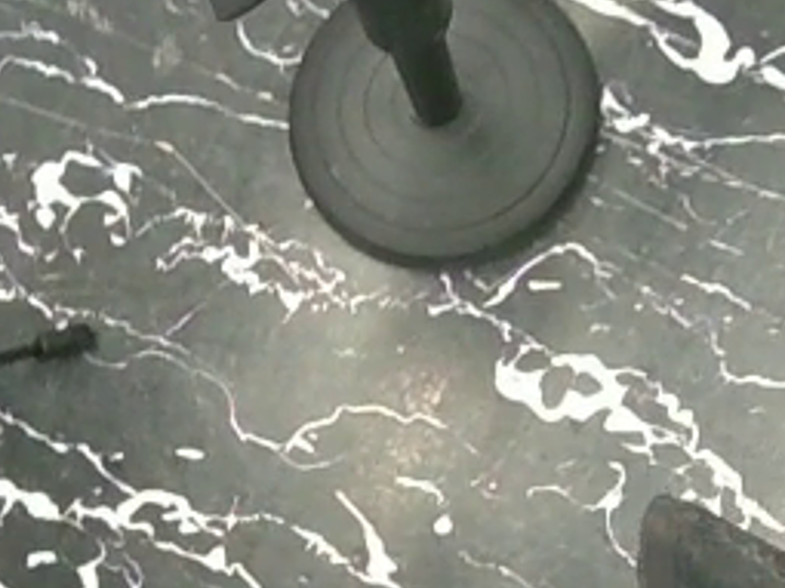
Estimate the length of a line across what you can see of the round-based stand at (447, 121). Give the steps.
Physical span ≈ 11.1 cm
Edge pixels: (298, 175), (594, 68)
Span in pixels = √((594 - 298)² + (175 - 68)²) = 315 px
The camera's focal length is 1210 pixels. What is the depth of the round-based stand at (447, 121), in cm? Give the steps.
Distance from the camera = focal length · physical span / span in pixels = 1210 · 11.1 / 315 = 42.6 cm
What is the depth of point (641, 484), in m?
0.412
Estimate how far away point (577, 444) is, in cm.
41.8
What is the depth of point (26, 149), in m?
0.468
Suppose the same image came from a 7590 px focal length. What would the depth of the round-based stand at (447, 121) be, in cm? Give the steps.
Distance from the camera = focal length · physical span / span in pixels = 7590 · 11.1 / 315 = 267.5 cm
